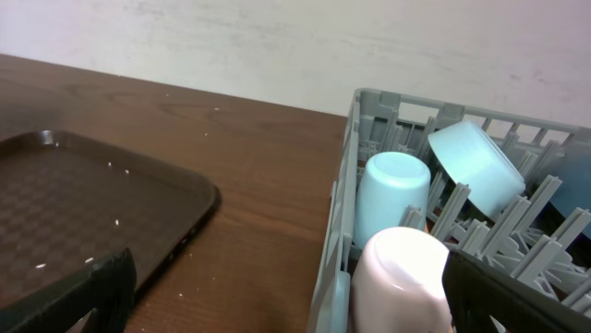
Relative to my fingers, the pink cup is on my right.
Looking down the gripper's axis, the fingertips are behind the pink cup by 4.8 centimeters.
